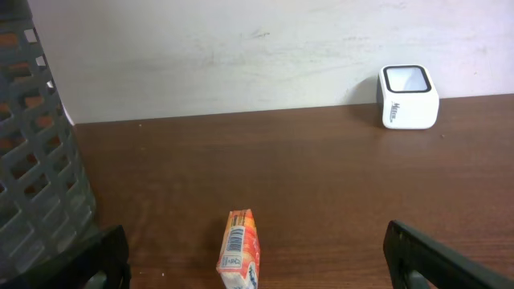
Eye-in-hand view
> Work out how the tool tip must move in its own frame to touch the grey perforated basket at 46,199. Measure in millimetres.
left 192 millimetres / down 77 millimetres / forward 119 millimetres
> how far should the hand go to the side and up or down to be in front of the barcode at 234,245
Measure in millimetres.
left 19 millimetres / down 110 millimetres
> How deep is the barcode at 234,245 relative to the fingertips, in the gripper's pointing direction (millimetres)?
98 millimetres
